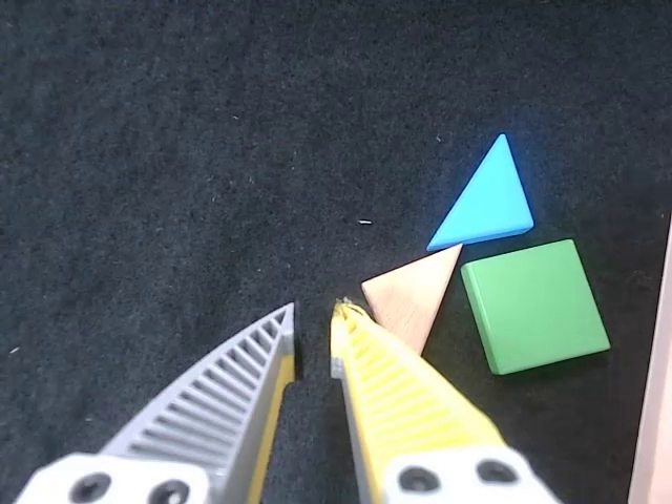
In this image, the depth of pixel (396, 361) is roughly 10.7 cm.
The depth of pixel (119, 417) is 14.5 cm.
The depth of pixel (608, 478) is 13.9 cm.
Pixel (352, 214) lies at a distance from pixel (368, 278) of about 2.2 cm.
